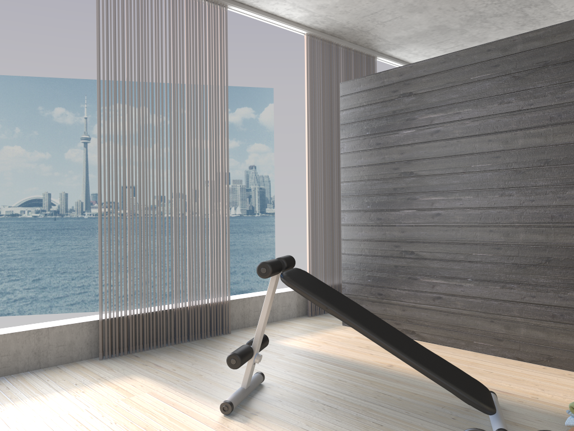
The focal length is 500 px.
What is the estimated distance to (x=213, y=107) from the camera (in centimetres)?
403

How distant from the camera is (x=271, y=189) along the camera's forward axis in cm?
3400

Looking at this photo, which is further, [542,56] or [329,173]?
[329,173]

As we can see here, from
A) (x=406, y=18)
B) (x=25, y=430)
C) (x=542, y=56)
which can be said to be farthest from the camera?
(x=406, y=18)

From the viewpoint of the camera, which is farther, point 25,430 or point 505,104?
point 505,104

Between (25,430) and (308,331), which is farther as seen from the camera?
(308,331)

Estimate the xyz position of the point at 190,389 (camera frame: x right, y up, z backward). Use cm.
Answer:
(-54, -98, -280)

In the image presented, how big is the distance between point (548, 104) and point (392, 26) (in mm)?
2046

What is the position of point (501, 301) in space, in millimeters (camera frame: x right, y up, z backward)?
(1449, -582, -3360)

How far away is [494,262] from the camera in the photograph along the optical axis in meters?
3.39

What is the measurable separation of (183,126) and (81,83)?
102 ft

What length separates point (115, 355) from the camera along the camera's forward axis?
351 centimetres

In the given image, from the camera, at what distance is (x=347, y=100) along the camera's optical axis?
4.34 meters

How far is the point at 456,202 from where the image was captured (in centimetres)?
359

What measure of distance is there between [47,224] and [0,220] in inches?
105

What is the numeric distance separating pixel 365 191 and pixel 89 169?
30361 millimetres

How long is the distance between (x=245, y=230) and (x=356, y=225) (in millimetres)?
29521

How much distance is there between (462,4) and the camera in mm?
4254

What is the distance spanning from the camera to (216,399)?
8.64 feet

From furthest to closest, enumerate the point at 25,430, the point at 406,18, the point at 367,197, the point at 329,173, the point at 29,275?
the point at 29,275
the point at 329,173
the point at 406,18
the point at 367,197
the point at 25,430

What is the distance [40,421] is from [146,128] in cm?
206

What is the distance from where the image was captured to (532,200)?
320 cm

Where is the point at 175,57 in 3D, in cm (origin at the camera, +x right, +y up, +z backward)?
(-85, 121, -380)
